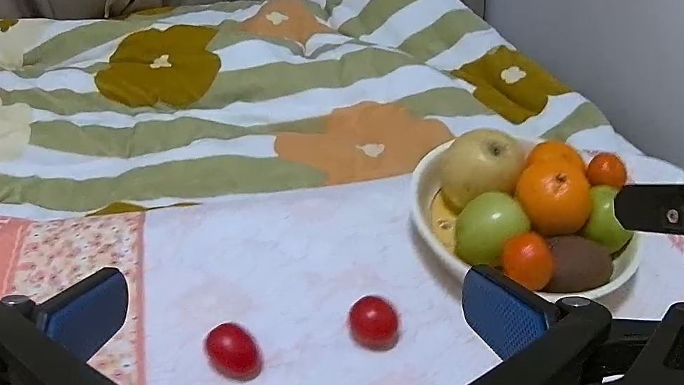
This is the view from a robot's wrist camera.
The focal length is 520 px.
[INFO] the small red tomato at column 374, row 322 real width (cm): 3
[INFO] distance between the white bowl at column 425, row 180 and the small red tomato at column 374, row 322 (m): 0.15
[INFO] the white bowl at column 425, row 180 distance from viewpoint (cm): 42
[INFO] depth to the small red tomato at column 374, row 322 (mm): 312
